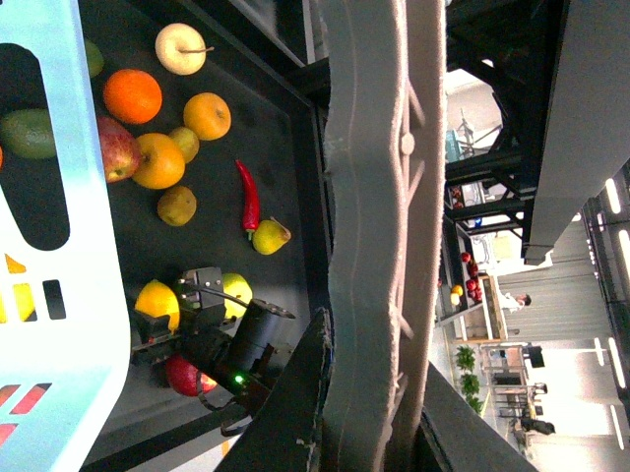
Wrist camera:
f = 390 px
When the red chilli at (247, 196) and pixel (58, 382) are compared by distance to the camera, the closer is pixel (58, 382).
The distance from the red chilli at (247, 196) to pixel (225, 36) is 12.0 inches.
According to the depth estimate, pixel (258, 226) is 31.4 inches from the camera.
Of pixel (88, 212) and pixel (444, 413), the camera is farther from pixel (88, 212).
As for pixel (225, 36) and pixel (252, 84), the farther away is pixel (252, 84).
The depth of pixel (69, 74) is 8.2 inches.
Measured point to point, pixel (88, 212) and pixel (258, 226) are 22.5 inches apart.
